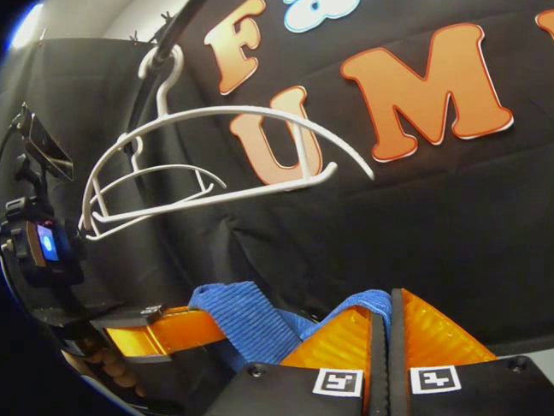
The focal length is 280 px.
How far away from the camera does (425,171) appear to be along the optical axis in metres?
0.59

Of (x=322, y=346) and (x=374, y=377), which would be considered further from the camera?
(x=322, y=346)

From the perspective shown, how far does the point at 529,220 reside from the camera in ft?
1.57

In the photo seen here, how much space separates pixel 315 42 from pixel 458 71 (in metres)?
0.39

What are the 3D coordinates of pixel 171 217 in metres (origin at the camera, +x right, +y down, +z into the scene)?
(-0.366, 0.046, 0.886)

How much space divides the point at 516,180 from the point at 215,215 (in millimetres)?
954

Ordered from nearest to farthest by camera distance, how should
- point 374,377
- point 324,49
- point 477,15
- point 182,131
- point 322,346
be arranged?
point 374,377 → point 322,346 → point 477,15 → point 324,49 → point 182,131

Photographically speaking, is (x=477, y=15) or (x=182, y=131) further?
(x=182, y=131)

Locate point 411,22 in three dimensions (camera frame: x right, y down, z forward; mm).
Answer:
(270, -494, 445)

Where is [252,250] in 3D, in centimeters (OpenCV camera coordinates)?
(-9.9, 17.9, 103.5)

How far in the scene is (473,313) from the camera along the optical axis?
70.6 cm

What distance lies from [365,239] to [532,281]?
56.1 cm

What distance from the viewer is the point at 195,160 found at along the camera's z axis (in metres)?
1.01

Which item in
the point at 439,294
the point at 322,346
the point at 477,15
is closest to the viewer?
the point at 322,346

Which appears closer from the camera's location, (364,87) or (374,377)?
(374,377)

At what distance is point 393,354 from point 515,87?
0.66 metres

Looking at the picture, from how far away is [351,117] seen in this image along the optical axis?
0.63m

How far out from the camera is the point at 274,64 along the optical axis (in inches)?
27.50

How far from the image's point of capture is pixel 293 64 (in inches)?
26.18

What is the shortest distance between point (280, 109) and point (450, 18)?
20.78 inches

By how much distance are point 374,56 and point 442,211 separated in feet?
1.59

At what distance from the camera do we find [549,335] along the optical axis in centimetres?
56.6

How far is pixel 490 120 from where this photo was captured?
1.444 feet
